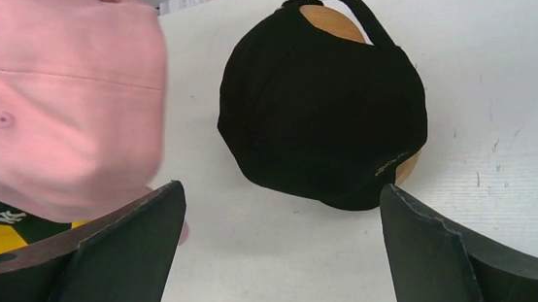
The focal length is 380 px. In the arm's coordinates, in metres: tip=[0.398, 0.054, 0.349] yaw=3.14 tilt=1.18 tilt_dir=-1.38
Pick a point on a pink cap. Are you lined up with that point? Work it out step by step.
Pink cap: pixel (76, 57)
Going straight down, the gripper lands at: (410, 229)
Gap right in the image: about -0.103 m
Gap up in the image: about 0.069 m
Image right, in the arm's axes = (cos(yaw), sin(yaw)) = (cos(3.14), sin(3.14)) = (-1.000, 0.002)
Image up, in the arm's axes = (-sin(yaw), cos(yaw)) = (-0.002, -1.000)
Move = gap right * image right + gap up * image up = -0.103 * (-1.000, 0.002) + 0.069 * (-0.002, -1.000) = (0.103, -0.069) m
Target = tip + move = (0.398, 0.054) + (0.103, -0.069) = (0.501, -0.015) m
Distance to move = sqrt(0.103^2 + (-0.069)^2) = 0.124 m
Lined up (within 0.02 m)? 0.124 >= 0.02, so no
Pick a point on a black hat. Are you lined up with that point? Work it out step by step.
Black hat: pixel (323, 111)
Going straight down, the gripper lands at: (410, 229)
Gap right in the image: about -0.023 m
Gap up in the image: about 0.074 m
Image right, in the arm's axes = (cos(yaw), sin(yaw)) = (cos(3.14), sin(3.14)) = (-1.000, 0.002)
Image up, in the arm's axes = (-sin(yaw), cos(yaw)) = (-0.002, -1.000)
Move = gap right * image right + gap up * image up = -0.023 * (-1.000, 0.002) + 0.074 * (-0.002, -1.000) = (0.023, -0.074) m
Target = tip + move = (0.398, 0.054) + (0.023, -0.074) = (0.421, -0.020) m
Distance to move = sqrt(0.023^2 + (-0.074)^2) = 0.077 m
Lined up (within 0.02 m)? 0.077 >= 0.02, so no
